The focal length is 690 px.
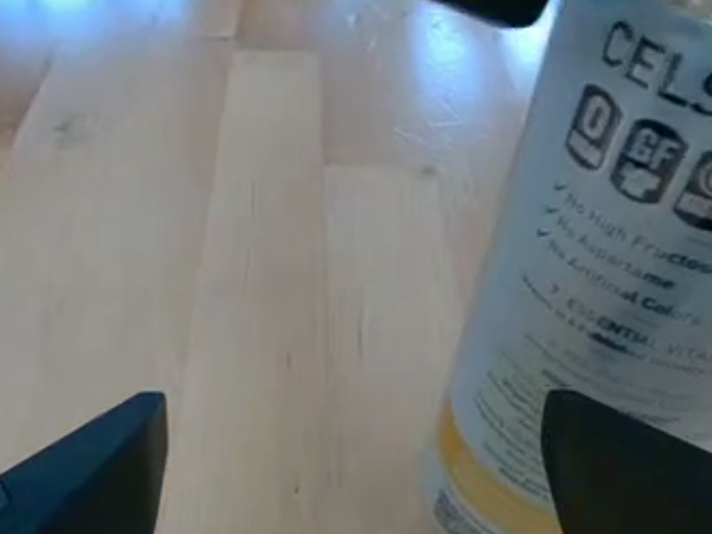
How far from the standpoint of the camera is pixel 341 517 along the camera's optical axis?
19.1cm

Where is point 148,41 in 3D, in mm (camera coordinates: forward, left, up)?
(374, 114, 123)

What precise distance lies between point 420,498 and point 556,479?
10.2cm

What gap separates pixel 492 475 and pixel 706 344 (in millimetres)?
59

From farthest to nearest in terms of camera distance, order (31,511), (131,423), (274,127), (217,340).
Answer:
(274,127), (217,340), (131,423), (31,511)

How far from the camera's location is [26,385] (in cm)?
21.3

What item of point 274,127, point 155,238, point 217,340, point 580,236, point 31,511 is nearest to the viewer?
point 31,511

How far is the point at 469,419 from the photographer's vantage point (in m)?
0.15

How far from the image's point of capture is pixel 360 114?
33.4 cm

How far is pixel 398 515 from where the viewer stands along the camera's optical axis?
19.4 cm

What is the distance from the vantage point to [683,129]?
0.09 meters

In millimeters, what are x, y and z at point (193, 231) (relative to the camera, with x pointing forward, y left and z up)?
(269, 65, 14)

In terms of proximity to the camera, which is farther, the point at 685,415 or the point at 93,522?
the point at 685,415

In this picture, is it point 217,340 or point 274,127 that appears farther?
point 274,127

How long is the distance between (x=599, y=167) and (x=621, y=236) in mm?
11

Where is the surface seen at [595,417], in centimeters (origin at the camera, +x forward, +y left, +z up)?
(9.6, -3.2, -2.1)

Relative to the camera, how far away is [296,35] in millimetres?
385

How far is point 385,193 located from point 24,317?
0.494 feet

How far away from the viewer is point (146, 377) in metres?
0.22

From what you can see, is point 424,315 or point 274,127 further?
point 274,127

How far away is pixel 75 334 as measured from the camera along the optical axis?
22.9cm

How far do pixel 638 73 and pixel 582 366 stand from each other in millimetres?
51

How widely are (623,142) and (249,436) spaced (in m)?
0.15
